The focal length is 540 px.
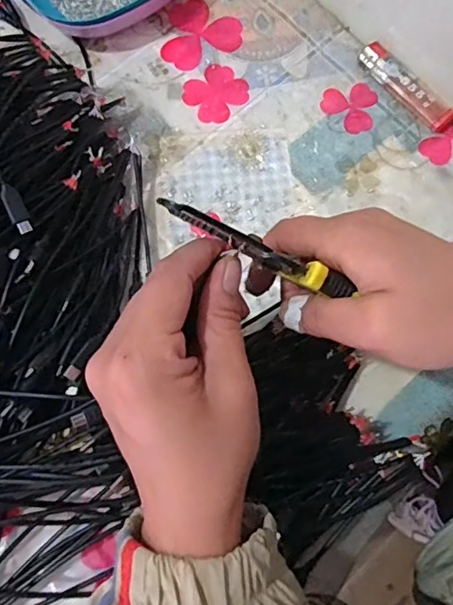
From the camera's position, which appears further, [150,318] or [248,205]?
[248,205]

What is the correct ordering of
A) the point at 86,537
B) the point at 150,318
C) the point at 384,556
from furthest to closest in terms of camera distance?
the point at 384,556 → the point at 86,537 → the point at 150,318

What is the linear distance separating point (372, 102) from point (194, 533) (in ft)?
1.045

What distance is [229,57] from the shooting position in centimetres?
40.5

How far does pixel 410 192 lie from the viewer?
1.232ft

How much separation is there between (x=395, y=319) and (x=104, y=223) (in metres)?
0.208

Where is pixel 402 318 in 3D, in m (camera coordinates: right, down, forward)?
(0.074, 0.006, 0.226)

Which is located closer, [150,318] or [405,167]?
[150,318]

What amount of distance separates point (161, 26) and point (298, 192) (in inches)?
6.88

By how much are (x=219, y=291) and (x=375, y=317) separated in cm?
7.0

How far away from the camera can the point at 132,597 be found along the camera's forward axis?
9.52 inches

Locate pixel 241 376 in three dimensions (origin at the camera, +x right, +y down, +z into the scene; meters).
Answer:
(0.007, 0.031, 0.238)

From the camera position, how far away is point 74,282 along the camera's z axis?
0.338m

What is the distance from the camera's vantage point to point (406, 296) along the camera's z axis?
0.226 m

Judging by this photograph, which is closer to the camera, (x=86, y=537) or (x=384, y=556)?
(x=86, y=537)

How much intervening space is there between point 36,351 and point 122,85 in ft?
0.681

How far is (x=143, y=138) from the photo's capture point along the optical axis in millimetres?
394

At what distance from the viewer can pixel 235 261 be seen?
25.2 centimetres

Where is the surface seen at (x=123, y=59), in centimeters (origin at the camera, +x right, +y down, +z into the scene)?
(-7.9, -18.6, 40.7)

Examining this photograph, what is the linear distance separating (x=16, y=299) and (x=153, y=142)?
0.495 feet

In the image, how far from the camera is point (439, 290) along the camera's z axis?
8.96 inches

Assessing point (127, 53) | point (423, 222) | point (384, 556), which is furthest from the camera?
point (384, 556)

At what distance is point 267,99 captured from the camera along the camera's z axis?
397mm
